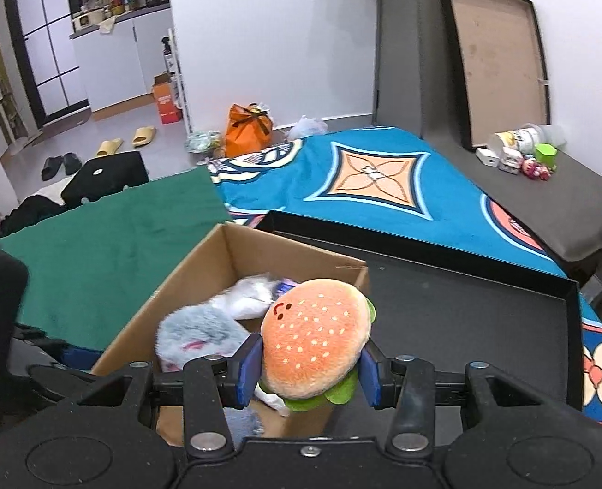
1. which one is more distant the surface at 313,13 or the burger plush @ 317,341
The surface at 313,13
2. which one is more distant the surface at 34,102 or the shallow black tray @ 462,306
The surface at 34,102
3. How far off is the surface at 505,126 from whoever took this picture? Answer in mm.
Around 663 mm
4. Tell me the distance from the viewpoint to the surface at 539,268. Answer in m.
Around 0.357 m
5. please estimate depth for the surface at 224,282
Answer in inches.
Around 13.6 in
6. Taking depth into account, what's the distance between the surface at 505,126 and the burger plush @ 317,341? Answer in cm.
Around 78.4 cm
